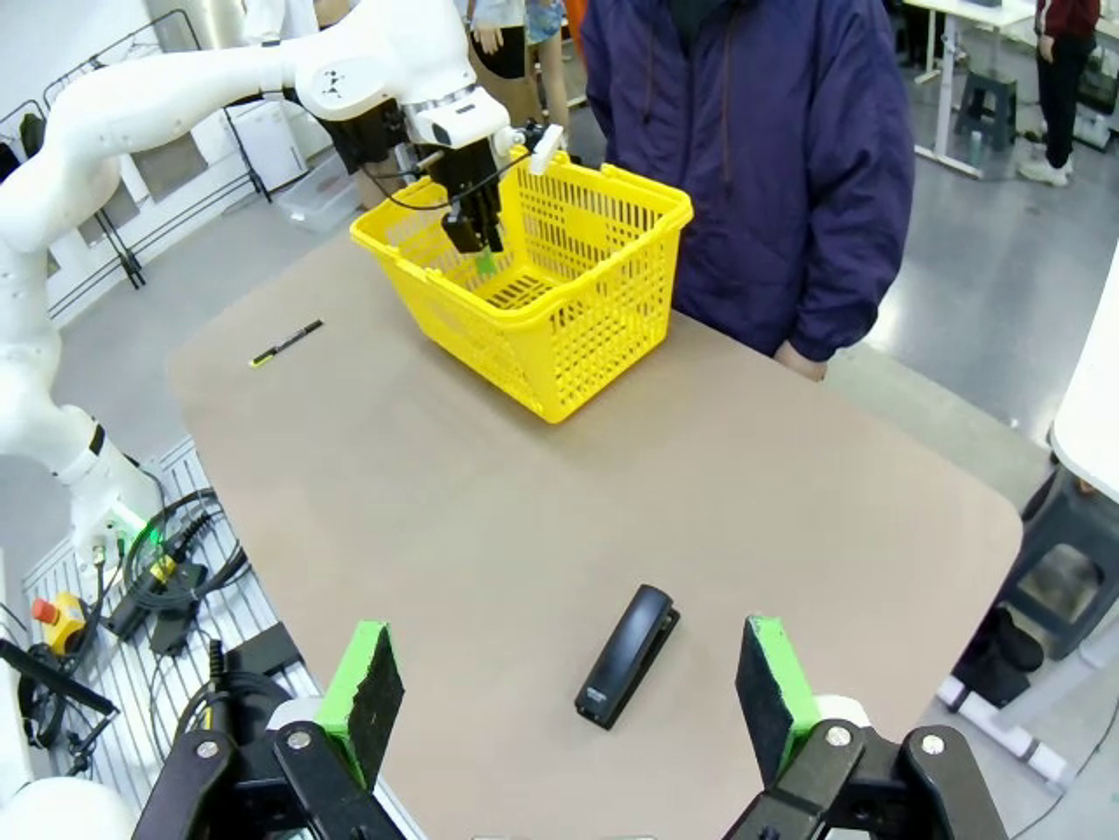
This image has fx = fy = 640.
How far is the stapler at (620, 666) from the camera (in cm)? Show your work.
Real size ≈ 11.7 cm
Opposite edges: (588, 720), (664, 594)
Size in pixels = √((664 - 588)² + (720 - 594)²) = 147 px
Depth = focal length × real size / size in pixels = 640 × 11.7 / 147 = 50.9 cm
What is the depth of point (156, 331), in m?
2.921
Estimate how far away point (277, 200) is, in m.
3.488
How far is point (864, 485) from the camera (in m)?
0.577
